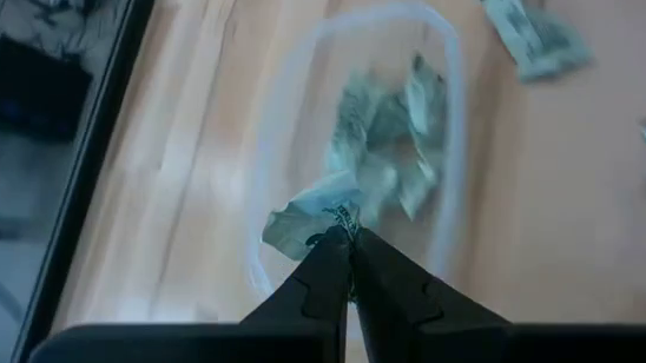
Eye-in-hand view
Point (165, 271) appears at a camera distance of 282 millimetres.
The Euclidean distance from point (440, 2) to point (21, 342) measures 440 millimetres.
Relative to the camera, point (33, 226) is deeper than point (440, 2) by 2110 millimetres.
Relative to the camera, point (460, 104) sits at a depth of 192 millimetres.
A string stretched from point (501, 246) to point (460, 104) would measure 72 millimetres.
The z-distance from the camera to point (501, 246) is 167 millimetres.
Point (21, 342) appears at a camera distance of 342 millimetres.
